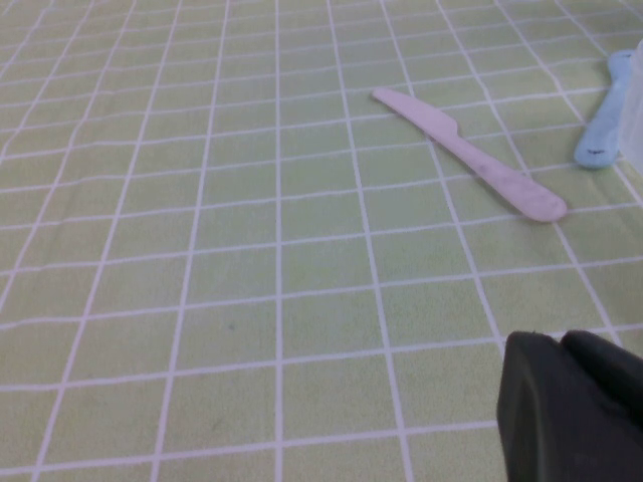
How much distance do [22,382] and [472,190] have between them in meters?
0.261

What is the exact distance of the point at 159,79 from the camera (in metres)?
0.523

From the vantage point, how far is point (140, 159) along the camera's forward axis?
1.419 ft

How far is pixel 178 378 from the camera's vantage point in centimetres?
28.6

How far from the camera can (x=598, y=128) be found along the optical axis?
381 millimetres

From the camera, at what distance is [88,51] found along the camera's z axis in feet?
1.925

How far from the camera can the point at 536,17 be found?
523mm

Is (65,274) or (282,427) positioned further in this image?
(65,274)

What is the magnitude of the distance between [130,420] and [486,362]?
0.522ft

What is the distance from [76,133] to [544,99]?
344 mm

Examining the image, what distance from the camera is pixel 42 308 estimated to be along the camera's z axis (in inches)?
13.15

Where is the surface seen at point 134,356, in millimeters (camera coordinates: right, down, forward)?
(-93, 54, 300)

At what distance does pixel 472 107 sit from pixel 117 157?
0.254m

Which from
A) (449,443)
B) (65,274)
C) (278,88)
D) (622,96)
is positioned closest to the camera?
(449,443)

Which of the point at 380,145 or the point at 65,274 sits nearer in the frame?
the point at 65,274

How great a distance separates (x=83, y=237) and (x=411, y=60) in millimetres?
286

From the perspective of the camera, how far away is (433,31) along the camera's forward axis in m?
0.529

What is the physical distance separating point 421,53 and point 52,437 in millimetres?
388

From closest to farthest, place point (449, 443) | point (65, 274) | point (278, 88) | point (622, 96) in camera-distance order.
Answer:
1. point (449, 443)
2. point (65, 274)
3. point (622, 96)
4. point (278, 88)

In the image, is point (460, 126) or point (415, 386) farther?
point (460, 126)

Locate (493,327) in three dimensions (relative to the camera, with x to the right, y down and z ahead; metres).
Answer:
(0.078, 0.037, 0.283)

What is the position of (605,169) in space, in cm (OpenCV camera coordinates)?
(16.4, -4.5, 35.9)

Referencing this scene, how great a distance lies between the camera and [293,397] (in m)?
0.270
